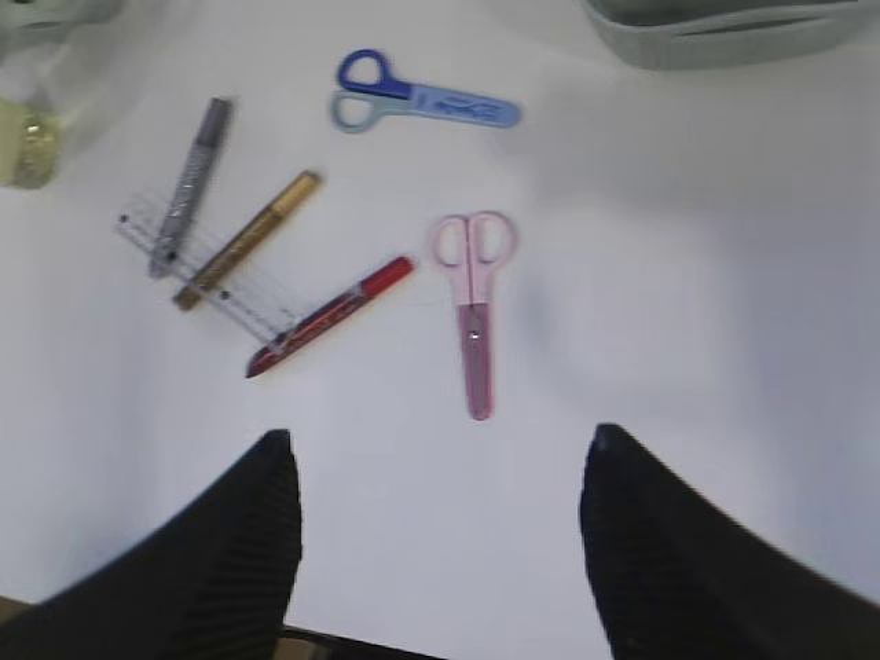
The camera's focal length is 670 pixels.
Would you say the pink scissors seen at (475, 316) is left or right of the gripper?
right

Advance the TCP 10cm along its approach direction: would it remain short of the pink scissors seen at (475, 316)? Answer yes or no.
Yes

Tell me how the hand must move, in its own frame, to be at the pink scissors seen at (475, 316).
2.8cm right / 10.0cm down / 26.3cm forward

